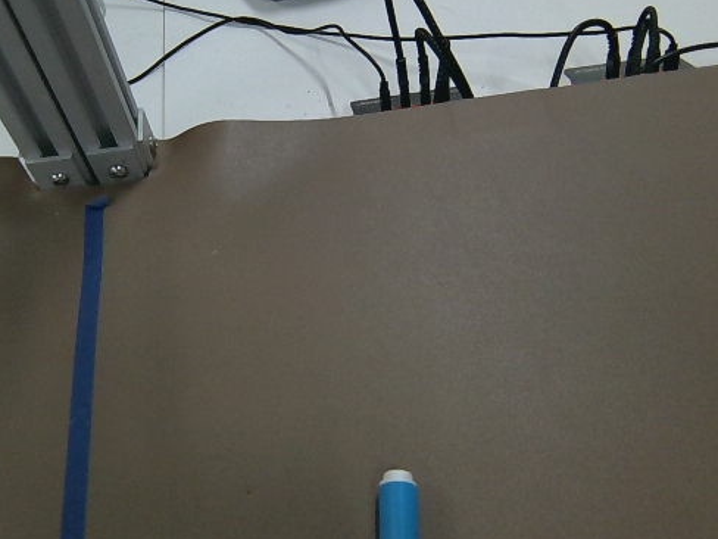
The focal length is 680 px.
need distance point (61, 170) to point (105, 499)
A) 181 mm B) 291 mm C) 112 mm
A) 181 mm
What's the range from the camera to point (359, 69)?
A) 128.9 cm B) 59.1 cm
B) 59.1 cm
